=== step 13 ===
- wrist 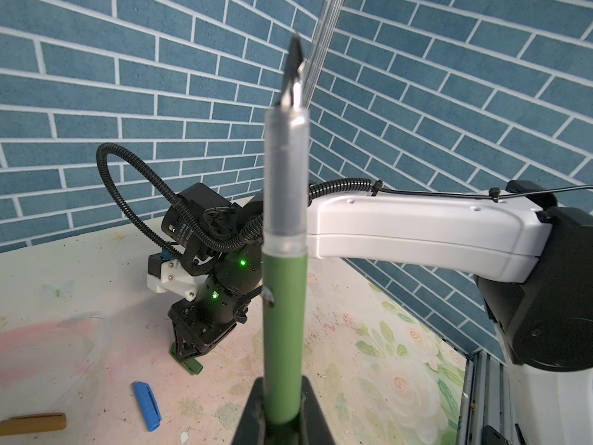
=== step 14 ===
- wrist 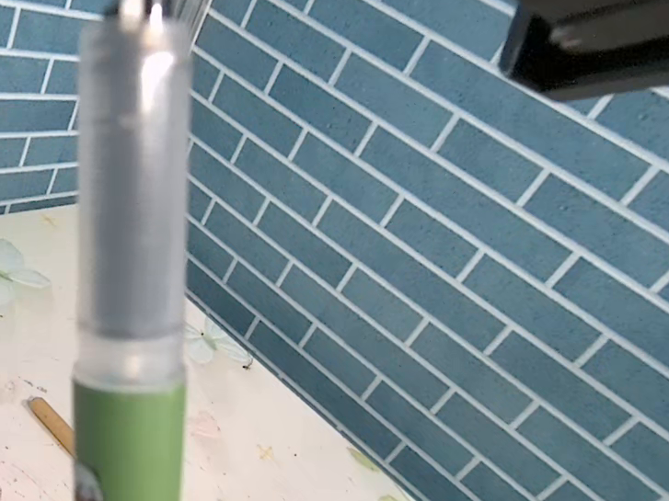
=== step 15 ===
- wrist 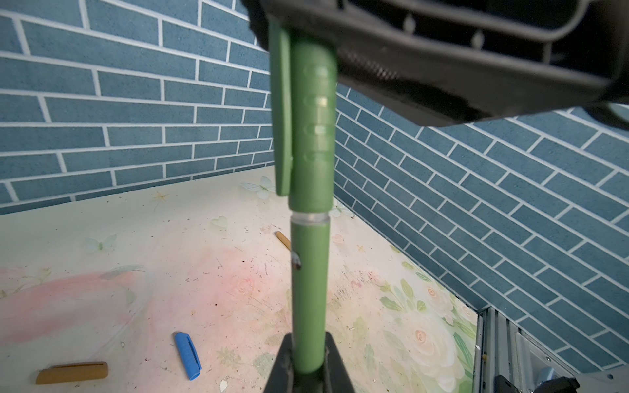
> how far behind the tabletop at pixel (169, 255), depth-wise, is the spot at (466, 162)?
16.5 cm
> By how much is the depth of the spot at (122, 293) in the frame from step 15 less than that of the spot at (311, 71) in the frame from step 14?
41.1 cm
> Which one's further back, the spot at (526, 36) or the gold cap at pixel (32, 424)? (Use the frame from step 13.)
the spot at (526, 36)
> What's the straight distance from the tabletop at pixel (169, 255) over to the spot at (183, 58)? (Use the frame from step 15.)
33.1 cm
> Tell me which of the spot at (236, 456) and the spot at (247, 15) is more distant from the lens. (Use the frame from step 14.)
the spot at (247, 15)
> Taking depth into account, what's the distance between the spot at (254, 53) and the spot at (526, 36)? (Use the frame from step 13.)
50.5 cm
